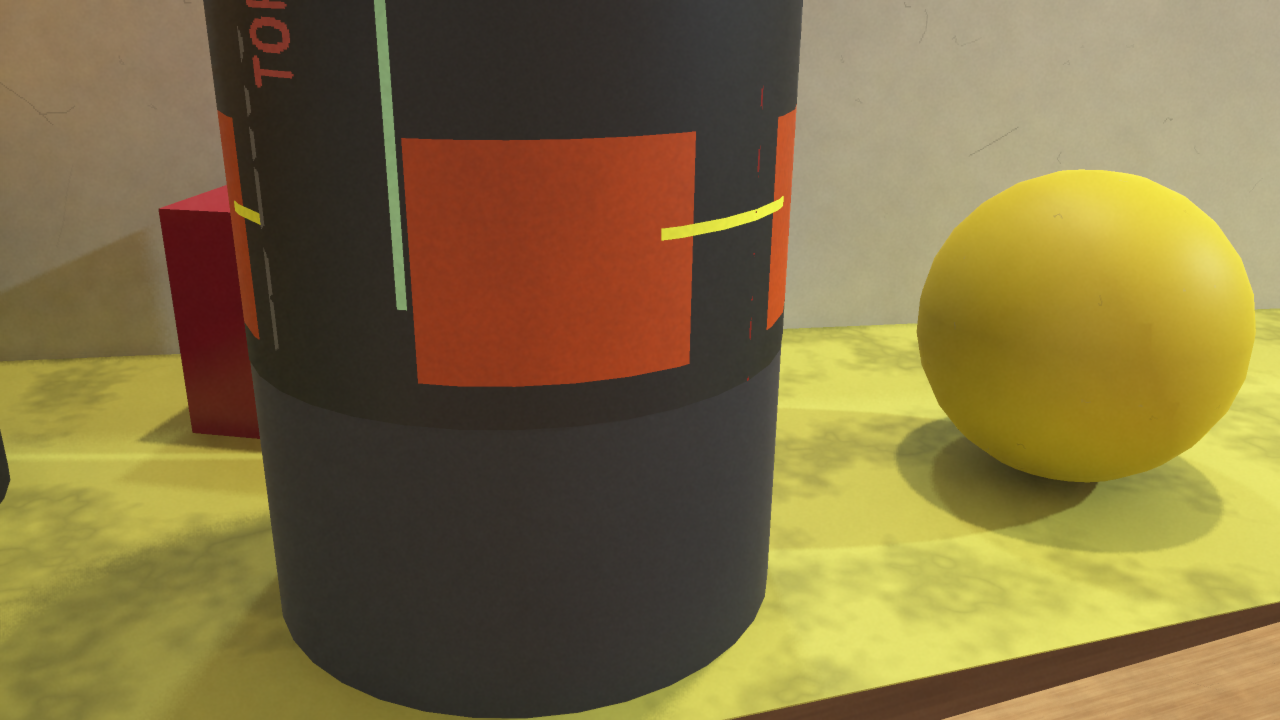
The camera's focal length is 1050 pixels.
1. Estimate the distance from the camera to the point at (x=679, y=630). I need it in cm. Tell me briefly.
13.7 cm or so.
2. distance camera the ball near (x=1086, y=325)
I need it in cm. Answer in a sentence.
It's roughly 16.6 cm from the lens.
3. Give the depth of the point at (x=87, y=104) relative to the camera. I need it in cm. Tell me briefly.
Close to 23.3 cm.
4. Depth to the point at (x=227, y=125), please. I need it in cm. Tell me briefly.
12.3 cm or so.
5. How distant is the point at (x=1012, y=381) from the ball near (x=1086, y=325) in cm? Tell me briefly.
About 1.5 cm, straight-line.
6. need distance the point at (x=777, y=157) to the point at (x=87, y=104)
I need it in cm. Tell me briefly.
17.8 cm or so.
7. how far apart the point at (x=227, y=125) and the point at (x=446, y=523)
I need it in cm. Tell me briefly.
Straight line: 5.3 cm.
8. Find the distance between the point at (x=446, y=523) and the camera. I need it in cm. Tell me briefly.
Roughly 12.3 cm from the viewpoint.
